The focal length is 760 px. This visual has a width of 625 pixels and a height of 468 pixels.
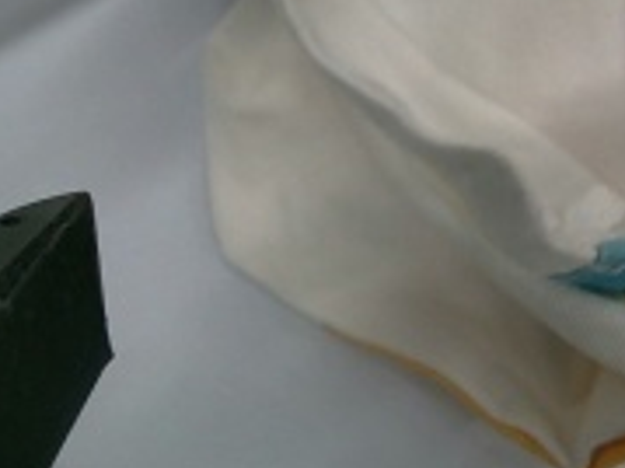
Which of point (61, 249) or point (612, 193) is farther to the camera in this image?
point (612, 193)

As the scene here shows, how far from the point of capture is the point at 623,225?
0.16 metres

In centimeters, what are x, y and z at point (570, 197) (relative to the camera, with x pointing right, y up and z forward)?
(5.4, 0.8, 15.5)

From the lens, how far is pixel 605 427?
0.537ft

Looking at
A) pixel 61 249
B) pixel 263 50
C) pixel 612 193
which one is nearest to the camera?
pixel 61 249

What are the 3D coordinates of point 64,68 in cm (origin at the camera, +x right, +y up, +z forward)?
(-6.2, 4.2, 18.9)

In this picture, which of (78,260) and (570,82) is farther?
(570,82)

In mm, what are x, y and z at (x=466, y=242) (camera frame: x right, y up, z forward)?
(30, -2, 145)

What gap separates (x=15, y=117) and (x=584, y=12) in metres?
0.14

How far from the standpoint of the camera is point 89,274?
0.09 meters

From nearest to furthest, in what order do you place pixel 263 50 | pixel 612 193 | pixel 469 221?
pixel 469 221, pixel 612 193, pixel 263 50

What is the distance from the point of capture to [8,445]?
7.4cm

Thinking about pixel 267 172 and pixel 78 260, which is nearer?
pixel 78 260

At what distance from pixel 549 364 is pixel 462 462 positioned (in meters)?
0.04

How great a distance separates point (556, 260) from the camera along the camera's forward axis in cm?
11.6

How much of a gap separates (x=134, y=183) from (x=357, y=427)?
3.32 inches

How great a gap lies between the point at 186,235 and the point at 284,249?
2.5cm

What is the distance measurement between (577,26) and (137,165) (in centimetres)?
10.9

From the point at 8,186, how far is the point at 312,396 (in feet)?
0.30

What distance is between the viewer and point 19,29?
188mm

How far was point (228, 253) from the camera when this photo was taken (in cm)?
19.0

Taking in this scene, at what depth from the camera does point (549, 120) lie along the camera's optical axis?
0.15m

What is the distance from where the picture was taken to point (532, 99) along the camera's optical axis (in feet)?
0.50
